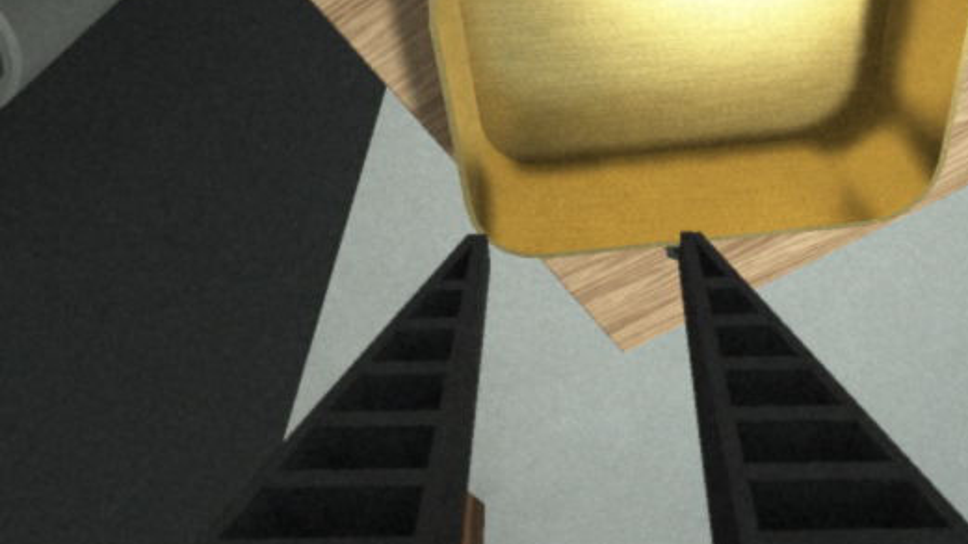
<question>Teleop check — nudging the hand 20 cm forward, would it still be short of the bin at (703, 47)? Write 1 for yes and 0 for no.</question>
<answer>1</answer>
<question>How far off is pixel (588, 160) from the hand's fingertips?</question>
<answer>The gap is 31.6 cm.</answer>
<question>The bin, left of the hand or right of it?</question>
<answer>From what I can see, right.</answer>
